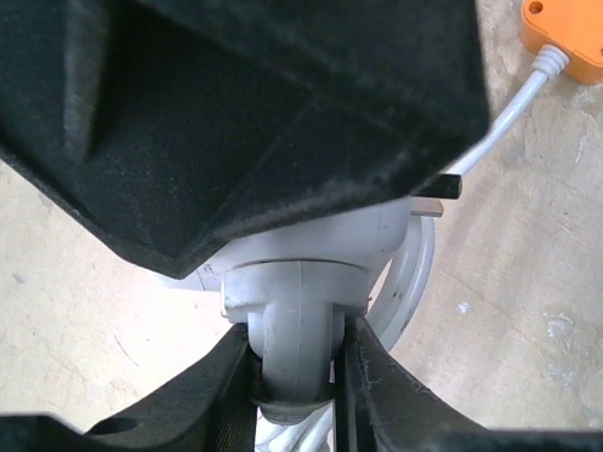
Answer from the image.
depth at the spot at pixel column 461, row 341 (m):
0.257
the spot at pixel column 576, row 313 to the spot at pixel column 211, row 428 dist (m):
0.217
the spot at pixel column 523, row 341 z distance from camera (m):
0.246
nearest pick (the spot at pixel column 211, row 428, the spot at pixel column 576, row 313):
spot at pixel column 211, row 428
